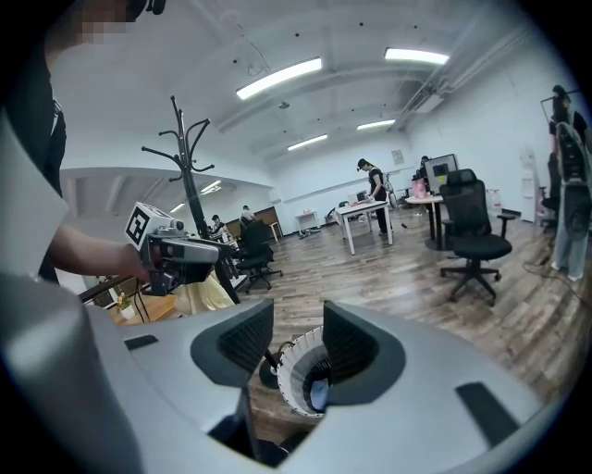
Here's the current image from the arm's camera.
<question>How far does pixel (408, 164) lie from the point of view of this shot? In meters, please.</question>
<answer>About 4.081m.</answer>
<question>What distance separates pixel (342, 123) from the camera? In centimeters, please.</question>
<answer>About 361.7cm.</answer>
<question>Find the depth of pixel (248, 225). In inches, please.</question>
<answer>About 101.0in.</answer>
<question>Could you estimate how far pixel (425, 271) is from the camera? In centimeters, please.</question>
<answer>About 121.1cm.</answer>
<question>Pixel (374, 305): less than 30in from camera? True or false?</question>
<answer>False.</answer>
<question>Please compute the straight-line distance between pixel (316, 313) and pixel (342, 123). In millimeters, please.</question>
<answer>About 5062mm.</answer>
